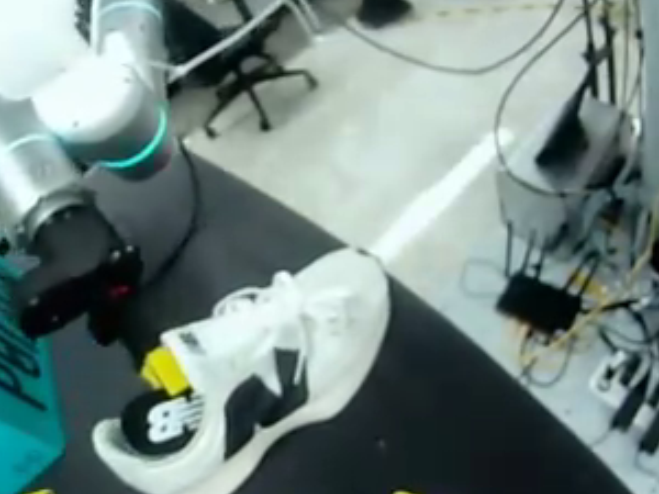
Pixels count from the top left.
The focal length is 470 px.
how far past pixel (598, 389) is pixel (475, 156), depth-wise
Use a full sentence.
The offset in depth of pixel (475, 156) relative to pixel (598, 389) is 80 centimetres.
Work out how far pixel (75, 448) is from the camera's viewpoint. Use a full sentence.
The picture puts pixel (75, 448) at a depth of 45 centimetres.
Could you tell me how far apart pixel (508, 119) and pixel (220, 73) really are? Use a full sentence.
Pixel (508, 119) and pixel (220, 73) are 132 centimetres apart.
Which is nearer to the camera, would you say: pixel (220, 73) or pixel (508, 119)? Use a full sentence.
Measured from the camera, the closer of pixel (220, 73) and pixel (508, 119) is pixel (508, 119).
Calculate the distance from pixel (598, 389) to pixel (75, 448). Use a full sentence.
Going straight from pixel (598, 389) to pixel (75, 448) covers 100 centimetres.
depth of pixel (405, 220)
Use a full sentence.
The depth of pixel (405, 220) is 158 centimetres.
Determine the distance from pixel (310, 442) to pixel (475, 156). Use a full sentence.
The direct distance between pixel (310, 442) and pixel (475, 156) works out to 150 centimetres.
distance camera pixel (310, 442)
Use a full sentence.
The distance from the camera to pixel (310, 442) comes out to 37 centimetres.
